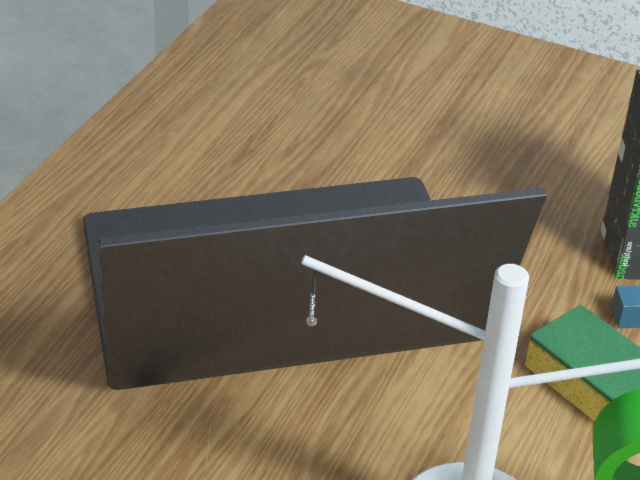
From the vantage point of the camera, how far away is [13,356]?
3.903ft

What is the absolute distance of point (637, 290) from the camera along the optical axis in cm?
124.5

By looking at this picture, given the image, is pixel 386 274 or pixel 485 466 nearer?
pixel 485 466

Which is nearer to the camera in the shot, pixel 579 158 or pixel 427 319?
pixel 427 319

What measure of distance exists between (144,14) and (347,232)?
77.53 inches

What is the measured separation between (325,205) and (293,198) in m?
0.033

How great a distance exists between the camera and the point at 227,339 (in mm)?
1131

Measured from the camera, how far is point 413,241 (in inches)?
41.93

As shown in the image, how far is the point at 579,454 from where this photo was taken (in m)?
1.129

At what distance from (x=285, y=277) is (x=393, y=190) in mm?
327

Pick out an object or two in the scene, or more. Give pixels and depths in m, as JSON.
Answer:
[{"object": "sponge", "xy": [580, 349], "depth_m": 1.167}]

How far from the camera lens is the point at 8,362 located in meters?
1.184

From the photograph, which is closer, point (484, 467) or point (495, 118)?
point (484, 467)

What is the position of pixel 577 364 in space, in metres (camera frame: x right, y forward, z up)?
(0.217, 1.153, -0.105)

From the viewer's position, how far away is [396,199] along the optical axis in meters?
1.359

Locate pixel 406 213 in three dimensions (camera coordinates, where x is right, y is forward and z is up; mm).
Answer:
(65, 1030, 20)

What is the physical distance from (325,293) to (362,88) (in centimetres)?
47.9

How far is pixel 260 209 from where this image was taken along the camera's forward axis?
4.393 feet
